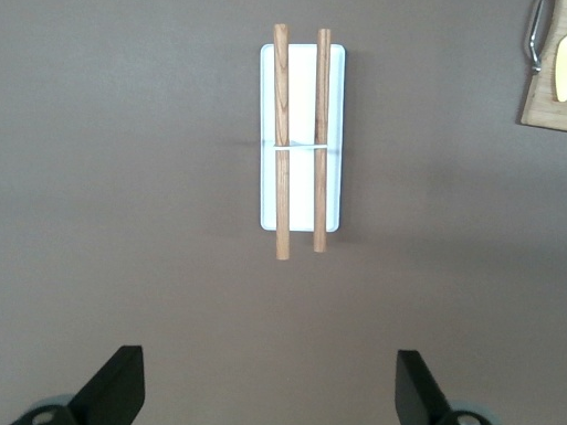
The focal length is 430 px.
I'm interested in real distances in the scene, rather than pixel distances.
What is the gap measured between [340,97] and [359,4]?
0.376 ft

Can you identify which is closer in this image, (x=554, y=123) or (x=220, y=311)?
(x=554, y=123)

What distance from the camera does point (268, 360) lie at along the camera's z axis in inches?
25.12

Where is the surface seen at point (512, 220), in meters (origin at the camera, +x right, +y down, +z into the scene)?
(0.310, 0.010, 0.567)

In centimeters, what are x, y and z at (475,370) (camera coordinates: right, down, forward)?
(28.3, 23.2, 61.7)

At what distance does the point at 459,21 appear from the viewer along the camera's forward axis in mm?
520

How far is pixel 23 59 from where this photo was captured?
1.867 feet

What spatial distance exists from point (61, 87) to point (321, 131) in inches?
14.26

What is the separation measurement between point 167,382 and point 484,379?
476 mm

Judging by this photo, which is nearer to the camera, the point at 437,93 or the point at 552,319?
the point at 437,93

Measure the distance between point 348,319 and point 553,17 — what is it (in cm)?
47.0

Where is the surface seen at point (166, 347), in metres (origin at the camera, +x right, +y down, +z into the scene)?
(-0.175, 0.202, 0.645)

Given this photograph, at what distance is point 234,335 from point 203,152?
10.58 inches

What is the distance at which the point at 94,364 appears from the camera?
2.167 ft

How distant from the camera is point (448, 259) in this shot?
0.586 metres

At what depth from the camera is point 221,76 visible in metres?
0.556

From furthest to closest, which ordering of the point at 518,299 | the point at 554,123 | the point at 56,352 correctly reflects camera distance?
the point at 56,352
the point at 518,299
the point at 554,123

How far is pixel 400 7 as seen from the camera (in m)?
0.522

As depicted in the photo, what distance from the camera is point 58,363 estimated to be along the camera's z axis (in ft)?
2.181

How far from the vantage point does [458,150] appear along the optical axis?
0.553 meters

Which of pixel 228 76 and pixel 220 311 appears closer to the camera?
pixel 228 76

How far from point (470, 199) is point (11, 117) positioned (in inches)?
24.75

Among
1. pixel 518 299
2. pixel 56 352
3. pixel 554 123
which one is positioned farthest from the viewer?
pixel 56 352
